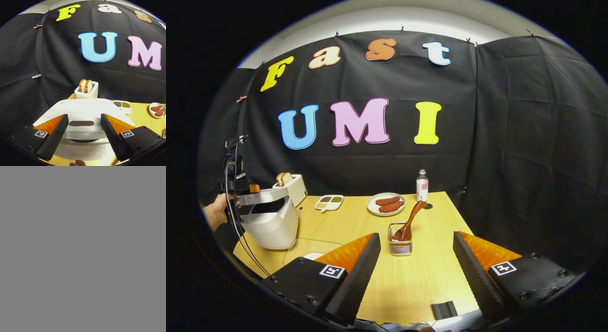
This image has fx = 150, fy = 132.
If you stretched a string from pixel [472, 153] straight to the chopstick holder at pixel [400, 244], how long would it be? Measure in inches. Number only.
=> 34.6
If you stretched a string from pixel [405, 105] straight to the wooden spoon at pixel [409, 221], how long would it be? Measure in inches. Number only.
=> 29.3
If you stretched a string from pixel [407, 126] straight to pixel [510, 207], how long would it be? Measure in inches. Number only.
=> 33.7
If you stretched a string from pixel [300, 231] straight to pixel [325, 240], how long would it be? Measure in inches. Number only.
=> 6.5
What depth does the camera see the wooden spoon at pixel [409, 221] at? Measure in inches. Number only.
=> 18.0
